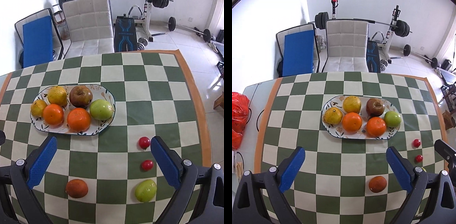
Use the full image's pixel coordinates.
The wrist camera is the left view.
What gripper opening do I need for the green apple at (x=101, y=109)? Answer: About 63 millimetres
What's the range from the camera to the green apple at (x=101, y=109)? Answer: About 297 millimetres
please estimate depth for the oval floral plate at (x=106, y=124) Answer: About 308 millimetres
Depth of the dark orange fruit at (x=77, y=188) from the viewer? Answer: About 224 millimetres
